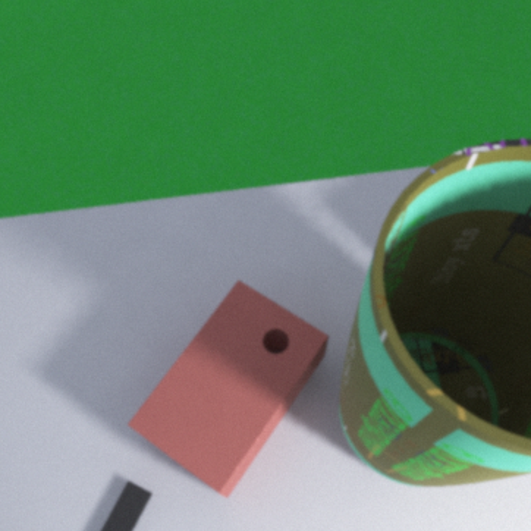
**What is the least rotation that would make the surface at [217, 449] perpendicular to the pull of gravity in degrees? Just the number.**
0

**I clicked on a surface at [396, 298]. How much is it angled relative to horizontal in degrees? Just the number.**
88

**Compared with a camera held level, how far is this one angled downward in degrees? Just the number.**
63

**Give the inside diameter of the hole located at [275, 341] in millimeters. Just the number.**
17

